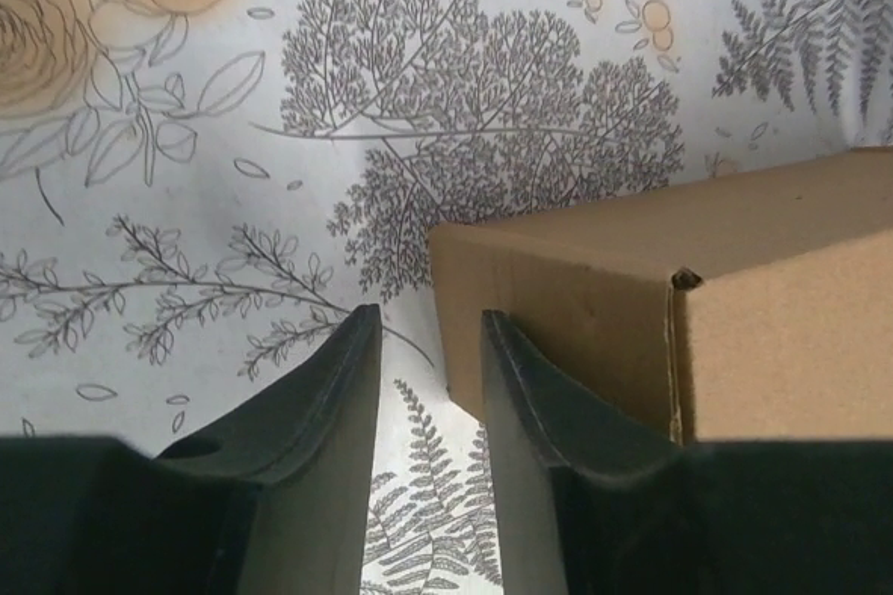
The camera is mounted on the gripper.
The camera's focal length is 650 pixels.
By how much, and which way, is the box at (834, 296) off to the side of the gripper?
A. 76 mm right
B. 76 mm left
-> A.
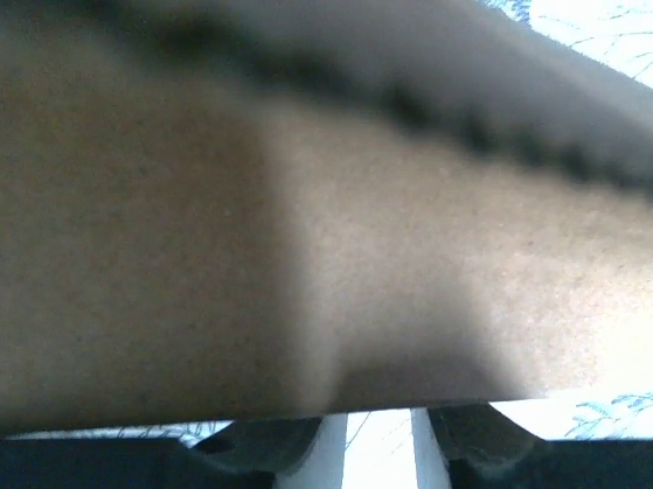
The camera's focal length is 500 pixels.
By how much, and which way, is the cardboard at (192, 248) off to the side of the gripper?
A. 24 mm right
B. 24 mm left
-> B.
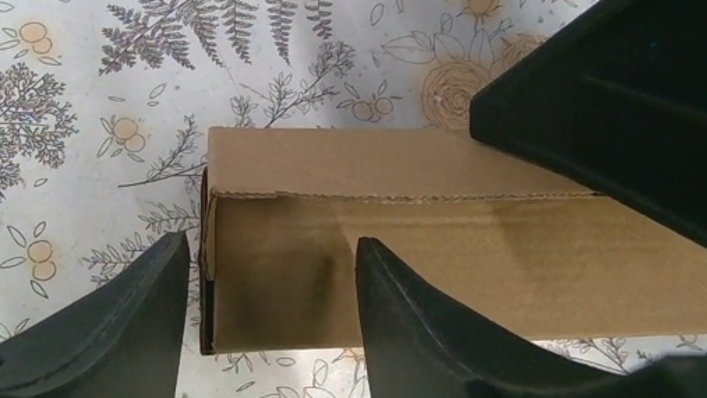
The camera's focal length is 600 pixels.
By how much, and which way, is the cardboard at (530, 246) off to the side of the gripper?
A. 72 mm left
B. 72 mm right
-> B.
